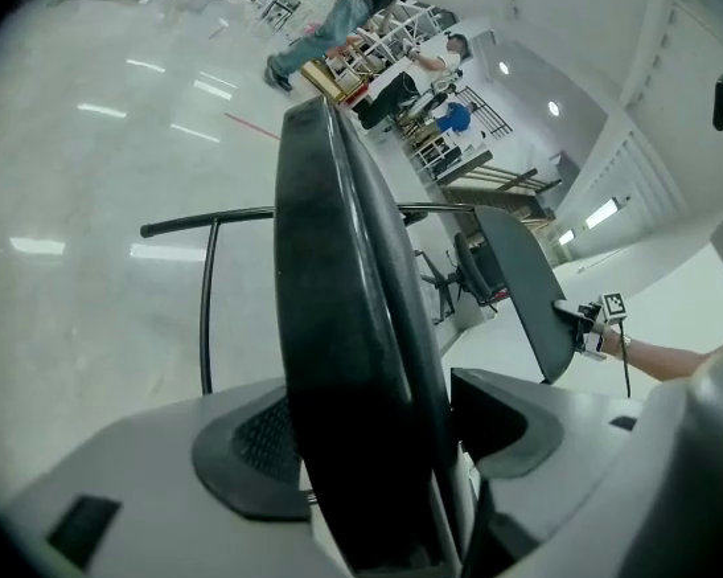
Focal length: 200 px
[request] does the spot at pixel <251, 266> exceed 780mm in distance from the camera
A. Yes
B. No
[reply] B.
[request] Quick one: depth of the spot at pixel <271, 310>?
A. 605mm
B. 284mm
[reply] A.
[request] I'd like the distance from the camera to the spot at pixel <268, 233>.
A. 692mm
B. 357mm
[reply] A.
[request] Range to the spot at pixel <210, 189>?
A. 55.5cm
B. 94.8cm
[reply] A.
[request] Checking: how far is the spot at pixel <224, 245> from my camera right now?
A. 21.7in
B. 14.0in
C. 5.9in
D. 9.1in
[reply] A.
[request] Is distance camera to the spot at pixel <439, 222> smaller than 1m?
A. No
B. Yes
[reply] A.
